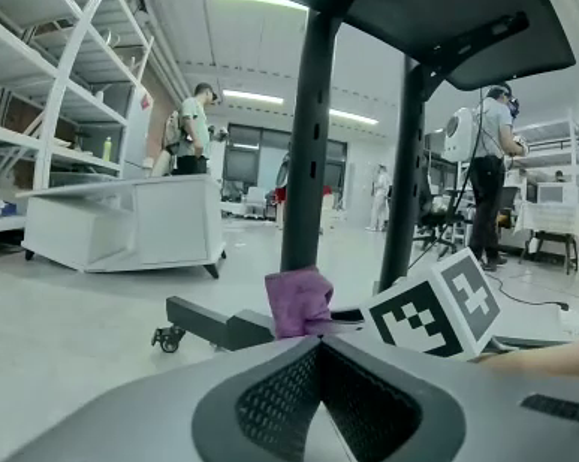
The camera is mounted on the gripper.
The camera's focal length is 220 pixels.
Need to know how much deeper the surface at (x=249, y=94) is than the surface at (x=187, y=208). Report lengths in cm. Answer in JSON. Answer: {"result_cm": 327}
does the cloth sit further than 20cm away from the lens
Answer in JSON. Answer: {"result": true}
